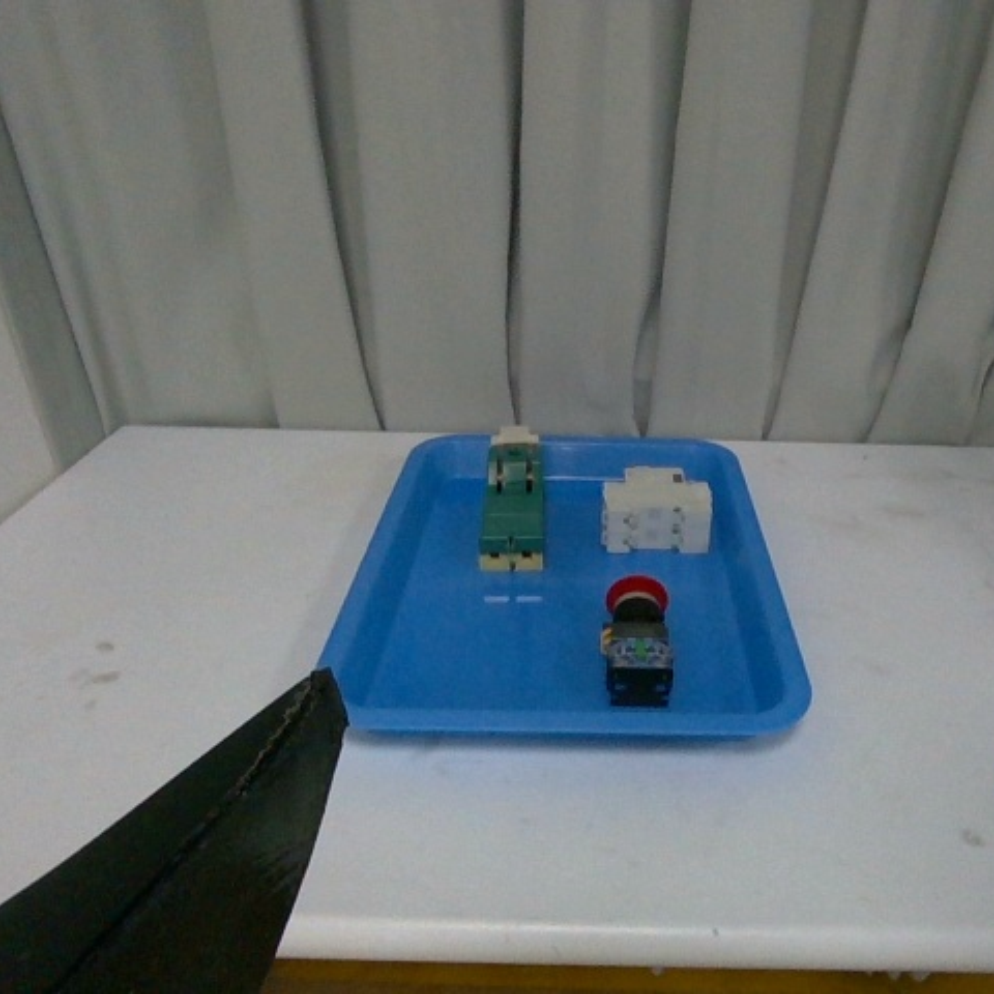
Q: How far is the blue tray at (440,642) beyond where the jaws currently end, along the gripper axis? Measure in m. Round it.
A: 0.32
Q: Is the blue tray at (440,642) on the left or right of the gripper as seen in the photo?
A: left
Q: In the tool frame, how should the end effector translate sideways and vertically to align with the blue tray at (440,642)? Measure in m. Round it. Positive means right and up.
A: -0.10, -0.26
